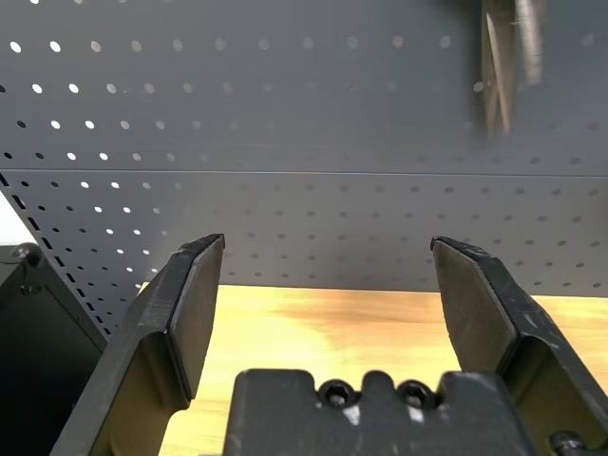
[request] How long would a straight line from the spot at pixel (55, 313) to the spot at pixel (362, 293) be?
(a) 772 mm (b) 521 mm
[reply] b
[request] Estimate the distance between the camera and the spot at pixel (55, 313).
(a) 589 mm (b) 860 mm
[reply] a
[request] Next: the spot at pixel (18, 374) or the spot at pixel (161, 253), which is closer to the camera?
(a) the spot at pixel (161, 253) (b) the spot at pixel (18, 374)
[reply] a
[request] Can you tell me whether the spot at pixel (69, 332) or the spot at pixel (572, 140) is closer to the camera?
(a) the spot at pixel (572, 140) (b) the spot at pixel (69, 332)
[reply] a
[request] If I'm looking through this camera, how far away is the spot at pixel (477, 116)?
(a) 218 mm (b) 103 mm (c) 23 mm (d) 48 mm
[reply] a
[request] Find the distance between the spot at pixel (362, 293) and the camera.
(a) 197 mm (b) 329 mm (c) 71 mm (d) 118 mm
[reply] b
